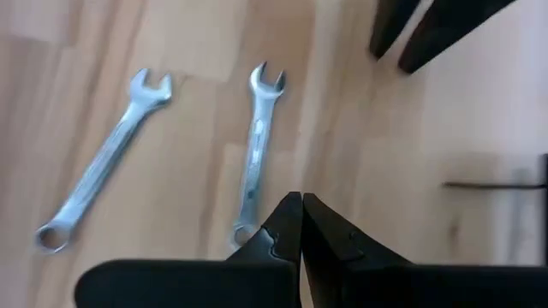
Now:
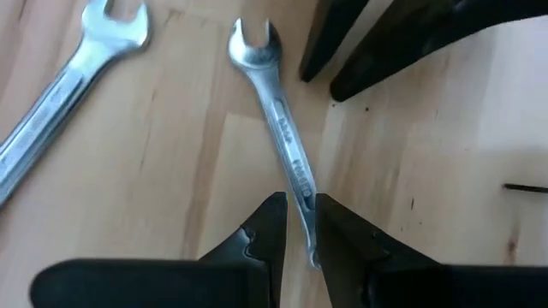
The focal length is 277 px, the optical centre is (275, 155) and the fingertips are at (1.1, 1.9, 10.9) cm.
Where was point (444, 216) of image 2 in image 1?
[395, 209]
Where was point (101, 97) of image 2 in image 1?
[140, 139]
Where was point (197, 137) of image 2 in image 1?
[205, 160]
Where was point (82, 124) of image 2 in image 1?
[129, 158]
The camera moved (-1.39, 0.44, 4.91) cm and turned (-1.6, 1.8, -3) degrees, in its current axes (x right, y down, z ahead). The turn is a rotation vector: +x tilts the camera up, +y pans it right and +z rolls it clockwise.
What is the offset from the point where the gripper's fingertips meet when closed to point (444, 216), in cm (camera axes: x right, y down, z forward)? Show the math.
In image 1: (395, 209)
Lens distortion: small
Without the rotation = (395, 209) rotated by (1.6, -1.8, 3) degrees = (381, 206)
Parallax in x = 381 - 444 = -63 px
Pixels from centre = 381 - 275 = 106 px
Depth = (focal length * move right - pixels from centre * move ahead) / parallax = (277 * (-1.39) - 106 * 4.91) / (-63) = (-385.03 - 520.46) / (-63) = -905.49 / (-63) = 14.4 cm
Right of the camera = (x - centre x) * depth / focal length = (444 - 275) * 14.4 / 277 = 8.8 cm
Down from the camera = (y - centre y) * depth / focal length = (216 - 155) * 14.4 / 277 = 3.2 cm
Offset = (right, down, depth) - fingertips = (8.8, 3.2, 14.4) - (1.1, 1.9, 10.9) = (7.7, 1.3, 3.5) cm
Would closing now pinch that exact spot? no
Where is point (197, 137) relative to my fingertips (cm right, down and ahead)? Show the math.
In image 1: (205, 160)
Lens distortion: small, but the shift is too small to rely on once the turn is undone
Estimated depth ≈ 11.1 cm
Right of the camera = (x - centre x) * depth / focal length = (197 - 275) * 11.1 / 277 = -3.1 cm
Down from the camera = (y - centre y) * depth / focal length = (137 - 155) * 11.1 / 277 = -0.7 cm
Offset = (right, down, depth) - fingertips = (-3.1, -0.7, 11.1) - (1.1, 1.9, 10.9) = (-4.2, -2.6, 0.2) cm
Would closing now pinch that exact spot? no
